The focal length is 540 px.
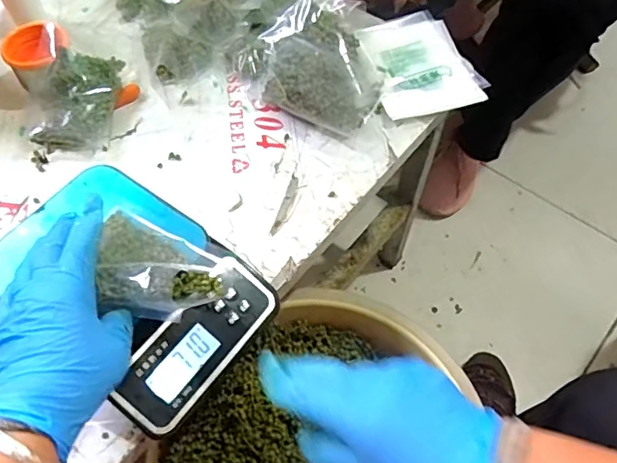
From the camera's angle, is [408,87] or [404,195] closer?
[408,87]

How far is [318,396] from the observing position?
0.329 meters

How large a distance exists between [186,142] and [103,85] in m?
0.112

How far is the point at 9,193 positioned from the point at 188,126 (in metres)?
0.194

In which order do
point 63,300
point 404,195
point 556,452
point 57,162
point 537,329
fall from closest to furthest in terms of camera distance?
point 556,452 < point 63,300 < point 57,162 < point 404,195 < point 537,329

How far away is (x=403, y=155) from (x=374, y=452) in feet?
1.122

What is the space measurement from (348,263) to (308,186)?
251 mm

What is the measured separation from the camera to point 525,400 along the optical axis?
871mm

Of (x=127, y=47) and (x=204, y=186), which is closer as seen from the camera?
(x=204, y=186)

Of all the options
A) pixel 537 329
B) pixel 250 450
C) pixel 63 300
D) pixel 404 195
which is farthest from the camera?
pixel 537 329

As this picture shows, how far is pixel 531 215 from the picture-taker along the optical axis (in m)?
1.083

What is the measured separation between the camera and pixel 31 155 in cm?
55.8

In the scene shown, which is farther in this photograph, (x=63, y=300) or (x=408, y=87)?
(x=408, y=87)

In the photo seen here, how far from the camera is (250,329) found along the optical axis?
447mm

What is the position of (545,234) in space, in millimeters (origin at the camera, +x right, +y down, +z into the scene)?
(449, 6, 1058)

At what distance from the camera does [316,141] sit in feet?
1.907

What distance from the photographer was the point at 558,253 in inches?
41.02

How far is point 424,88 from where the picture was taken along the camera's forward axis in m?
0.627

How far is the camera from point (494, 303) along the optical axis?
969 mm

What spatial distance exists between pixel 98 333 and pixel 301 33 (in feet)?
1.272

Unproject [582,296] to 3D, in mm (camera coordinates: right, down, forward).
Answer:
(488, 116, 994)

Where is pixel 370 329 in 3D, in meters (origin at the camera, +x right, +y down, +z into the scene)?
(0.067, 0.106, 0.591)

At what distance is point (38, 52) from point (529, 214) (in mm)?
893
